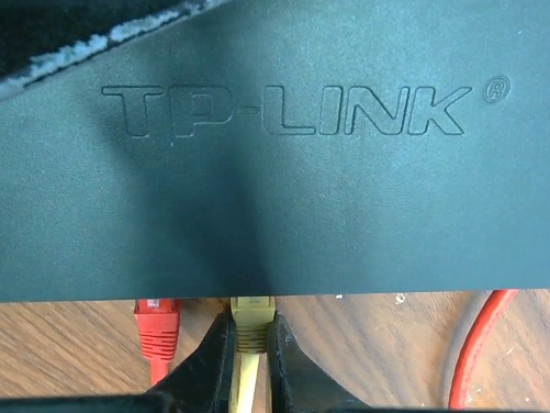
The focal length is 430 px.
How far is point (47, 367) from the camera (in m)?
0.162
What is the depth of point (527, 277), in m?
0.118
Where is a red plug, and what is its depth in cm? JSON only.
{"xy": [157, 316], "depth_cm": 13.3}
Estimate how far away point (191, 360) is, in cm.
9.8
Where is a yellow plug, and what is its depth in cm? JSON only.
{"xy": [253, 312], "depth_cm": 13.2}
